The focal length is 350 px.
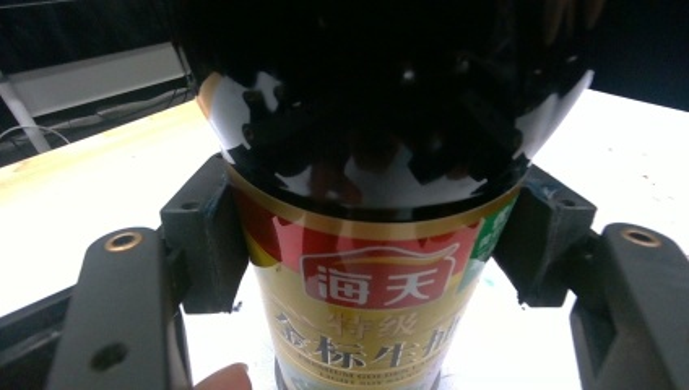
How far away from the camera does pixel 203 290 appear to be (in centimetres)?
8.4

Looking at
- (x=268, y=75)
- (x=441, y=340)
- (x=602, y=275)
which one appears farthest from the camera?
(x=441, y=340)

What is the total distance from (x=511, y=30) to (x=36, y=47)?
5.124 ft

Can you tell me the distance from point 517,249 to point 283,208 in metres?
0.063

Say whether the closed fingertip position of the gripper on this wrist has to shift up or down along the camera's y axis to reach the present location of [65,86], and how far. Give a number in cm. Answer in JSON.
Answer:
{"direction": "up", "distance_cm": 38.0}

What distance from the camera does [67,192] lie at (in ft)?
0.896

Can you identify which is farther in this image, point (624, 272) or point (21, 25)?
point (21, 25)

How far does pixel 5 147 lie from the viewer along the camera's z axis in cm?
124.7

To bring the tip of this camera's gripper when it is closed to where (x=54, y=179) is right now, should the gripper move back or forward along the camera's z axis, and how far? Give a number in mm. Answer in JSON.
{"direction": "forward", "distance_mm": 174}

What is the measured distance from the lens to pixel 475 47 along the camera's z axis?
46 mm

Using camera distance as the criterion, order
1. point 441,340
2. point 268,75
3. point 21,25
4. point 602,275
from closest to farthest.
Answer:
point 268,75, point 602,275, point 441,340, point 21,25

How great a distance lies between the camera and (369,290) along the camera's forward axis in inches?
3.01

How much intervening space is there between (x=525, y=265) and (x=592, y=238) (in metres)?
0.016

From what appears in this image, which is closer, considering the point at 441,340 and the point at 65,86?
the point at 441,340

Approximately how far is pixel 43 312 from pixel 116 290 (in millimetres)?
19

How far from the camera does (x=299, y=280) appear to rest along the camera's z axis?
0.262ft

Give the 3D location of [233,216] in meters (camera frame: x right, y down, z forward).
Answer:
(-0.028, 0.006, 0.090)

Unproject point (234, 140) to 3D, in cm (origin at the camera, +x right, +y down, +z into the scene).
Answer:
(-2.0, -1.0, 6.4)

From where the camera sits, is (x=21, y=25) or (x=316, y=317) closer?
(x=316, y=317)

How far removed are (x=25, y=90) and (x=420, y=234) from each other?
162.2 cm

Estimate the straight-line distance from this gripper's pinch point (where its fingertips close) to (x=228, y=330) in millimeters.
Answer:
173

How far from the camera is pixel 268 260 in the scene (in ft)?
0.271

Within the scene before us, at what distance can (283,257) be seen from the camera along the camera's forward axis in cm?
7.8

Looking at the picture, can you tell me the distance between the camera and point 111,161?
1.147ft

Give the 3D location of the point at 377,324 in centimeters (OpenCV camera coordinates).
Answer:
(0.8, 3.1, 8.4)

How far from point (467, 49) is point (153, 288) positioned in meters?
0.063

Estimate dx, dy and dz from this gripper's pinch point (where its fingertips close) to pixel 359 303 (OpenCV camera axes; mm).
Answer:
(-1, 29, -28)
